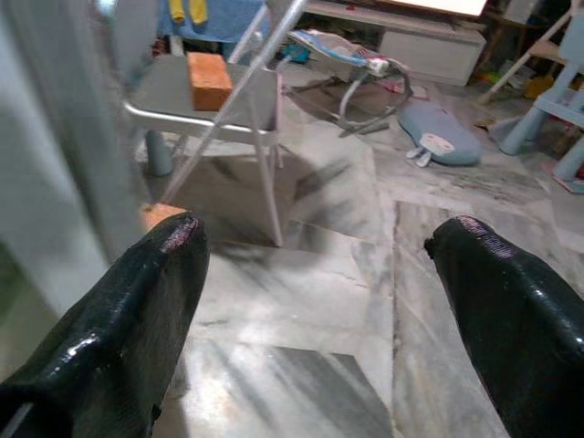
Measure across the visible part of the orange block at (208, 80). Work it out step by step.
True size ≈ 10.0 cm
Opposite edges: (189, 83), (230, 78)
Size in the image = sqrt((230 - 189)^2 + (83 - 78)^2) = 41 px
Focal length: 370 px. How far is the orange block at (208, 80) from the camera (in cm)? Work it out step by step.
Depth = focal length * true size / size in the image = 370 * 10.0 / 41 = 90.2 cm
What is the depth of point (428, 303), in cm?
105.6
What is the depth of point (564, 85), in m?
1.502
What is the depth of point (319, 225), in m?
1.230
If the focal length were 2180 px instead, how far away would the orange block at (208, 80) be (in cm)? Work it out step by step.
Depth = focal length * true size / size in the image = 2180 * 10.0 / 41 = 531.7 cm
